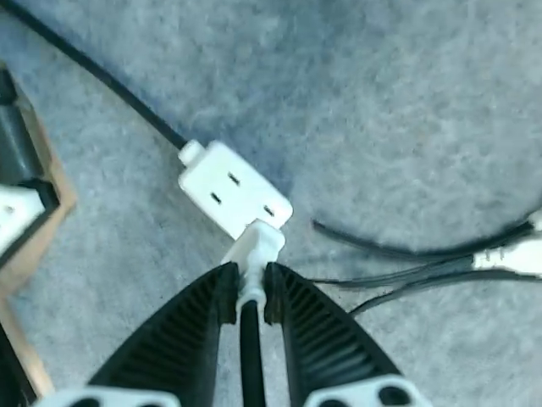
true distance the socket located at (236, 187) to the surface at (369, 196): 74 millimetres.
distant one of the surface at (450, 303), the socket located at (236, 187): The surface at (450, 303).
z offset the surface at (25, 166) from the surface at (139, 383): 97 millimetres.
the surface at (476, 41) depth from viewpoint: 197 millimetres.
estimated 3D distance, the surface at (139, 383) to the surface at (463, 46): 207 millimetres.
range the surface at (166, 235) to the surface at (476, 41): 188 millimetres.
